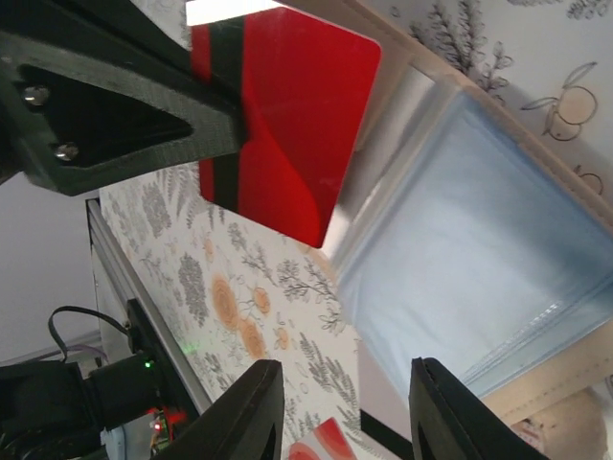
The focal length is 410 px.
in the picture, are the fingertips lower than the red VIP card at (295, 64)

yes

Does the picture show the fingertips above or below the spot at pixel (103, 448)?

above

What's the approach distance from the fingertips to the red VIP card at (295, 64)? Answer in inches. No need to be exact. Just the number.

2

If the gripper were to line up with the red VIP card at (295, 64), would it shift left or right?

left

